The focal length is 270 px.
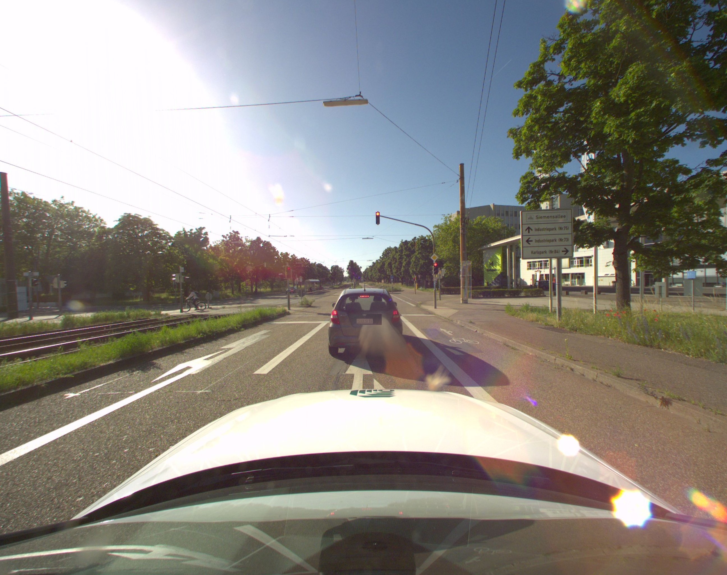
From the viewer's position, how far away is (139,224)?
38.7 meters

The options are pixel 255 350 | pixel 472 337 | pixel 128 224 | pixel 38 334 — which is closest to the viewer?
pixel 255 350

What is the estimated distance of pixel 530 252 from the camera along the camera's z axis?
10121 millimetres

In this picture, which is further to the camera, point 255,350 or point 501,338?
point 501,338

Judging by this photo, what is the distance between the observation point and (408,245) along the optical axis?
221ft

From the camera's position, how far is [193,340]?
761 cm

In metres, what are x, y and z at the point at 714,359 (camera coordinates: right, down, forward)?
(6.47, 1.36, 5.09)

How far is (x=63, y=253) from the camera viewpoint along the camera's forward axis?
143ft

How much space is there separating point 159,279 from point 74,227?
18327 mm

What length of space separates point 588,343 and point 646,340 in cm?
117

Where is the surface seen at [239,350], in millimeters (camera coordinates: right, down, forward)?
(-3207, 1590, 6784)

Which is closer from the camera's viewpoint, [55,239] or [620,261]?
[620,261]

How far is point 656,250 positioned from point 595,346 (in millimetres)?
7656

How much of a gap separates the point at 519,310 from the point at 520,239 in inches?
232

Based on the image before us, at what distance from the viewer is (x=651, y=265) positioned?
11.1 meters

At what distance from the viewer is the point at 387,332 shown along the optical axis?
19.1ft

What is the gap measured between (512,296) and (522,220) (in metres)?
24.6

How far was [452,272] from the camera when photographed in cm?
5927

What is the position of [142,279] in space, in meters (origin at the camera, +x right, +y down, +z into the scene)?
(-30.34, -0.85, 36.47)

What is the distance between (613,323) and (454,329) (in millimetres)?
4357

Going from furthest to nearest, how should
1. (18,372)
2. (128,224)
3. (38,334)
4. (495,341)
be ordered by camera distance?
(128,224) > (38,334) > (495,341) > (18,372)

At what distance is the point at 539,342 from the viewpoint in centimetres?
672
